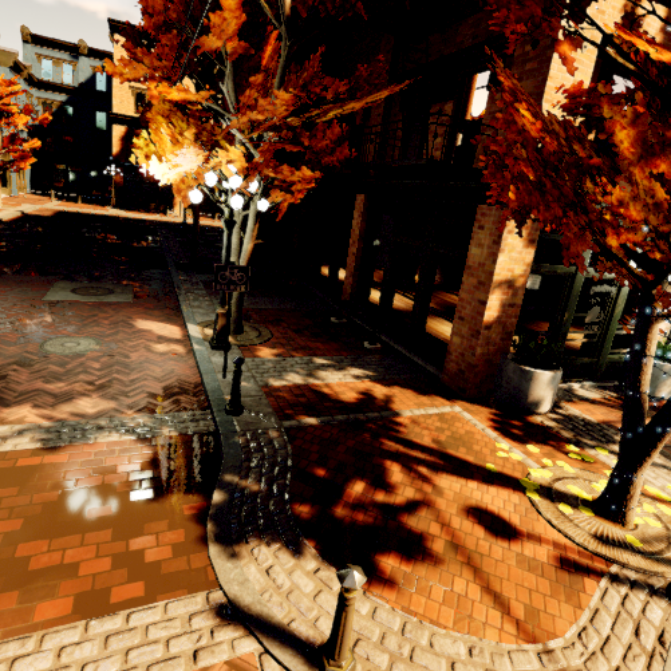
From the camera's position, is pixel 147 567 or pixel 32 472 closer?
pixel 147 567

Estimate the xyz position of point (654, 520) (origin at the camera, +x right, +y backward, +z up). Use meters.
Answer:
(3.87, -5.40, -2.22)

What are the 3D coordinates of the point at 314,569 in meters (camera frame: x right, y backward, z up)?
(-0.20, -4.13, -2.17)

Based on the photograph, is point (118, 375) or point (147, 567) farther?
point (118, 375)

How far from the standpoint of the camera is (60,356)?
7.73 m

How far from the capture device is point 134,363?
7.90 meters

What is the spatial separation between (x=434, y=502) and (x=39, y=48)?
184ft

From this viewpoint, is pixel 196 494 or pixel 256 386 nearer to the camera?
pixel 196 494

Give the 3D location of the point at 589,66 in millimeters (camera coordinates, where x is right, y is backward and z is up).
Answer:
(4070, -6682, 4324)

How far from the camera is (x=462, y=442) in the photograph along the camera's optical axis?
6588 millimetres

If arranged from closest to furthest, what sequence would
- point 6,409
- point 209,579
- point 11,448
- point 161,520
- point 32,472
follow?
point 209,579 < point 161,520 < point 32,472 < point 11,448 < point 6,409

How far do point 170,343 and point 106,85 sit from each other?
48793 mm

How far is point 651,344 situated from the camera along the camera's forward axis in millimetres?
4874

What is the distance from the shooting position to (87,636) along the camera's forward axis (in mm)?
3305

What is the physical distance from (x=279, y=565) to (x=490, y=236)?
6.09 meters

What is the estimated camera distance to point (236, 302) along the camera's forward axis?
31.2 feet

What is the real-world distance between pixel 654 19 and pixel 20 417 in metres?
11.9

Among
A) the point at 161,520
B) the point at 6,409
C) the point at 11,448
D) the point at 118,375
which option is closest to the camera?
the point at 161,520

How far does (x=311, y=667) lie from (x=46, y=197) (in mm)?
48449

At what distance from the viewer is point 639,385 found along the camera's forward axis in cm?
495

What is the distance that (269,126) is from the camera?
6.46 m

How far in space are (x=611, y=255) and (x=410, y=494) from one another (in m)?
3.50

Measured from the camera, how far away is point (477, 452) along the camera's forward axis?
21.0ft
